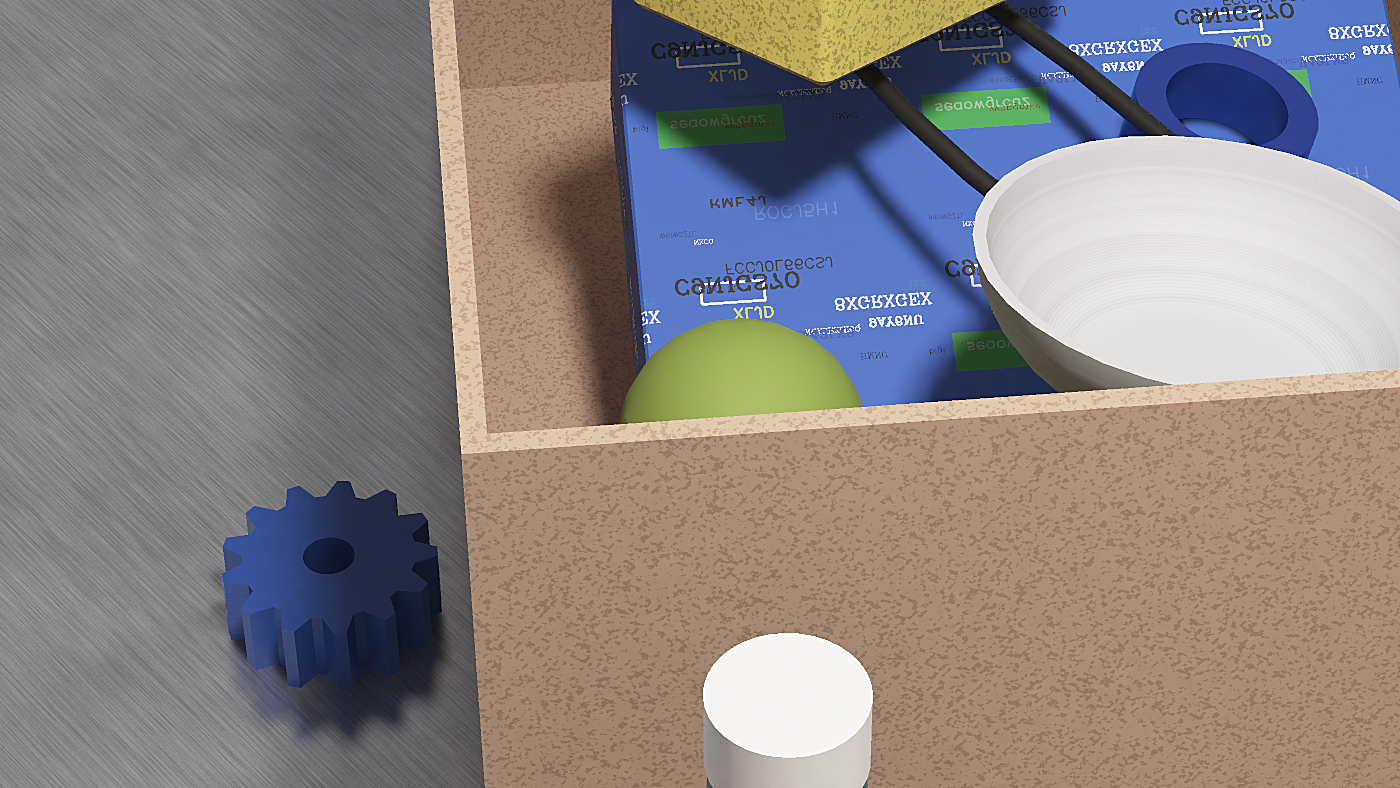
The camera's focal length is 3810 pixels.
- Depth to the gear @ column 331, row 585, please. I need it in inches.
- 38.9 inches
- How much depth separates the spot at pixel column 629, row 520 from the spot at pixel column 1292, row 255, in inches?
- 5.7 inches
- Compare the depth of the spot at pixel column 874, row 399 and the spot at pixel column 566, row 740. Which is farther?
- The spot at pixel column 874, row 399
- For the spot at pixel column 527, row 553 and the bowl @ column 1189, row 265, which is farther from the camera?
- The bowl @ column 1189, row 265
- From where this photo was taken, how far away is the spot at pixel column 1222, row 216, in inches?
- 35.4 inches
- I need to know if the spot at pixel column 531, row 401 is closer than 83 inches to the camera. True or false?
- True
